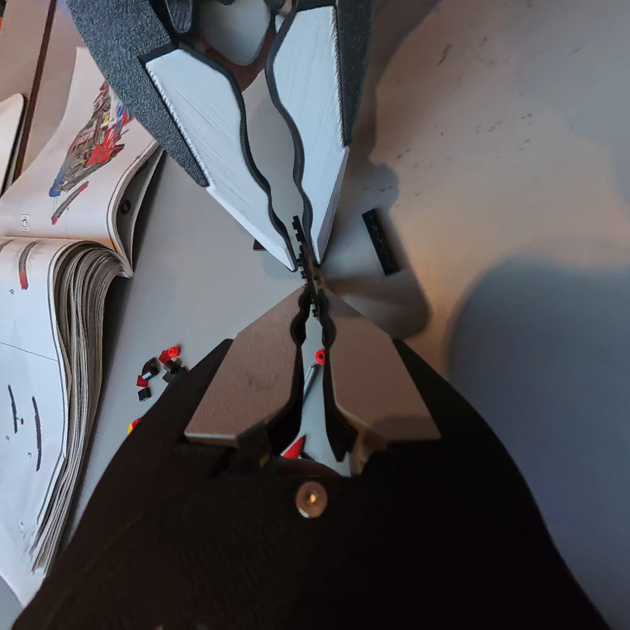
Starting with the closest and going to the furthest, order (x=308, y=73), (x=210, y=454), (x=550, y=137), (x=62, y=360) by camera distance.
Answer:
(x=210, y=454)
(x=308, y=73)
(x=550, y=137)
(x=62, y=360)

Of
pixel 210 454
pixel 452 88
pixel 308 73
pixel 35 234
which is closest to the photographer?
pixel 210 454

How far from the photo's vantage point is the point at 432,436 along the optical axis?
0.07m

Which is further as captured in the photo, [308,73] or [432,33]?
[432,33]

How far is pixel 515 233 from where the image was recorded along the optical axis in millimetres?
129

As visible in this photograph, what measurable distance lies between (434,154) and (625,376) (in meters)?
0.14

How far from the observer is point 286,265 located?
0.521 ft

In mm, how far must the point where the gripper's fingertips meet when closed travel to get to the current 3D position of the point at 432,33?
173

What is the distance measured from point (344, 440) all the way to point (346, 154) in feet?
0.37

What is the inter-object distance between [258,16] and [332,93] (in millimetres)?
39

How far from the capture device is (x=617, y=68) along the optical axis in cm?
12.4

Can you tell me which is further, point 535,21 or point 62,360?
point 62,360

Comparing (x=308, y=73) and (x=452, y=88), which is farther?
(x=452, y=88)

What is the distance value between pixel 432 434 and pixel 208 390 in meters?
0.06

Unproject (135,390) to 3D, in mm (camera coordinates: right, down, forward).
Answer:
(-136, 58, 201)

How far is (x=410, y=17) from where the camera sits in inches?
6.63

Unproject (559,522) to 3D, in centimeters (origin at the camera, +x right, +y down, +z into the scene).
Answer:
(9.8, 8.3, 10.6)

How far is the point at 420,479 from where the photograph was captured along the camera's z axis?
56mm

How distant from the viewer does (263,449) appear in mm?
69

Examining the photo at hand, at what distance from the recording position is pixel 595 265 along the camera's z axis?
0.380ft

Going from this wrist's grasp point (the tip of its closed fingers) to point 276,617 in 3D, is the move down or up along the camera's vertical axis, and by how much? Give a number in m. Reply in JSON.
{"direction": "down", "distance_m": 0.058}

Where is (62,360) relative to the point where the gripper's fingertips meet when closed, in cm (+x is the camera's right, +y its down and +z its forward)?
(-17.7, 4.7, 3.3)

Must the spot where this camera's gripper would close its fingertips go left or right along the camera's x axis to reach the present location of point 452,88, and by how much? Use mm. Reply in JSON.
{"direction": "right", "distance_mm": 79}

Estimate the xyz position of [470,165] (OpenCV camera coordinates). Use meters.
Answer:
(0.083, -0.080, 0.141)

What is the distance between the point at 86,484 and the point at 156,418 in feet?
0.70

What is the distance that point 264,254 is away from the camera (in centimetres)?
18.0

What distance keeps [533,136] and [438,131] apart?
0.149 feet
